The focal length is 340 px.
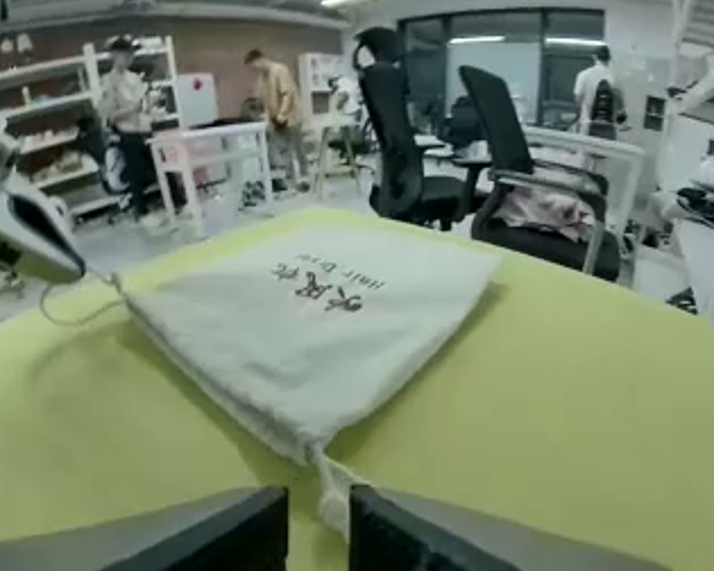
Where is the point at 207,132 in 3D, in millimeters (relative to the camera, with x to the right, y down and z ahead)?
(-1002, -1079, 2152)

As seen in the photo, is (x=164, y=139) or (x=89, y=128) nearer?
(x=164, y=139)

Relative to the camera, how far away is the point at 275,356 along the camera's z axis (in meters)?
0.226

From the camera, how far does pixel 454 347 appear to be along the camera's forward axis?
0.250 metres

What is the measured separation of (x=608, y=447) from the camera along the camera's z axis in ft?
0.543

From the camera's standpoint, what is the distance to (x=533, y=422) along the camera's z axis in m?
0.186

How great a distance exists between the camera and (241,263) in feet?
1.150

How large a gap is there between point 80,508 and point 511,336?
1.009 ft

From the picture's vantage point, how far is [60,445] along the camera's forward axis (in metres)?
0.154

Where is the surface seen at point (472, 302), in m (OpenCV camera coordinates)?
(0.096, 0.013, 0.281)

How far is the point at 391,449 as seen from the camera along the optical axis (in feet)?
0.564

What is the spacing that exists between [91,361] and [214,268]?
15.5cm

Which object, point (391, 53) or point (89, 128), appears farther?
point (89, 128)

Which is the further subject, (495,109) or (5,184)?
(495,109)

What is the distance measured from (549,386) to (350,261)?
0.209 m

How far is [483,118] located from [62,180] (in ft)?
13.635

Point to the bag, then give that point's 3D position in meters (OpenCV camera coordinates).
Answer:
[311,316], at (-0.037, 0.025, 0.276)

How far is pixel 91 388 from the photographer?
0.200m
